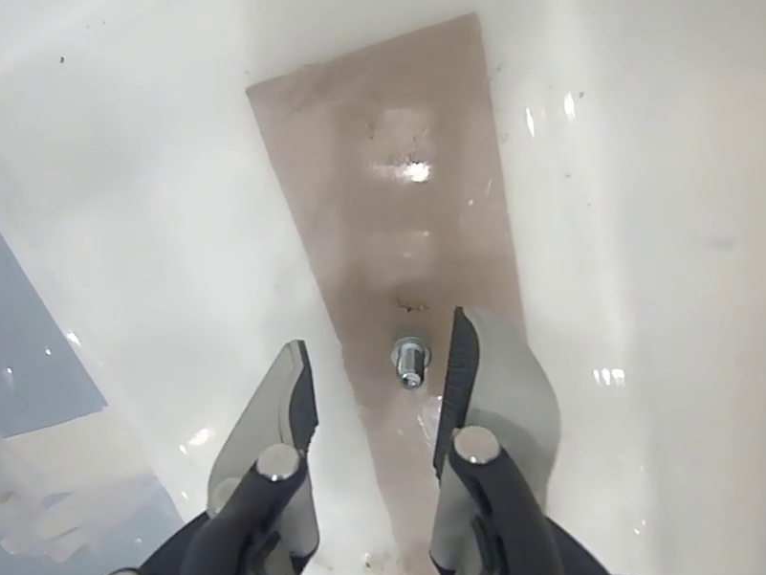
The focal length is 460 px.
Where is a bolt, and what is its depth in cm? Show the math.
Pixel: (408, 364)
Edges: (410, 336), (410, 388)
Apparent span = 388 - 336 = 52 px
Physical span: about 1.7 cm
Distance = focal length * physical span / apparent span = 460 * 1.7 / 52 = 15.0 cm
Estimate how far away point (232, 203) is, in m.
0.132
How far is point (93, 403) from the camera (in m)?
0.169
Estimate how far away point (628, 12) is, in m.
0.102
